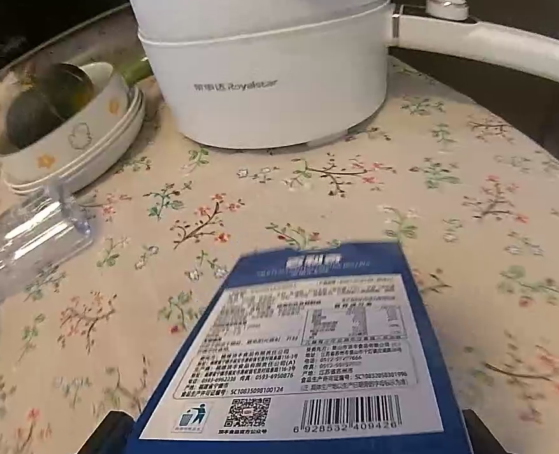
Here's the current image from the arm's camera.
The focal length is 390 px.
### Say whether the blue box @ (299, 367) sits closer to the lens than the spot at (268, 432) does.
No.

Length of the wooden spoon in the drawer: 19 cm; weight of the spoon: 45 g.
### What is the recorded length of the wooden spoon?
It is 19 cm.

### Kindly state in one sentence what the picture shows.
The picture shows a blue labelled package in front of a white cooking appliance and some bowls on a floral-patterned table covering.

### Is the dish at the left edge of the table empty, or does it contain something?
It is not empty; it contains a dark, rounded item.

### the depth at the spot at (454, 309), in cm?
It's 21.2cm away.

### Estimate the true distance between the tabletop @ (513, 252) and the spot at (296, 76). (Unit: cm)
Approximately 19.6cm.

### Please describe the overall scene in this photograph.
A blue package with a white printed label and a barcode is in the foreground, above a table covered with a floral-patterned cloth. Behind it stands a white Royalstar appliance with a handle extending to the right. On the left are a stack of light-coloured bowls holding a dark, rounded item and a clear plastic object.

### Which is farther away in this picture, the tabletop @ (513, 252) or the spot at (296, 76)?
The spot at (296, 76) is the more distant one.

